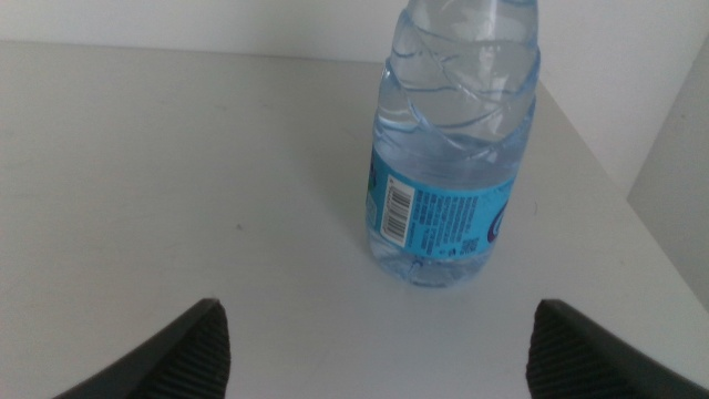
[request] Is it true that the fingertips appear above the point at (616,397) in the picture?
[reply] yes
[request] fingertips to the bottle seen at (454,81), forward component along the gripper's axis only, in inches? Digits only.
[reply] 3.5
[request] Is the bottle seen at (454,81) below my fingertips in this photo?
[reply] no
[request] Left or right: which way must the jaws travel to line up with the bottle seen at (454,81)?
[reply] right
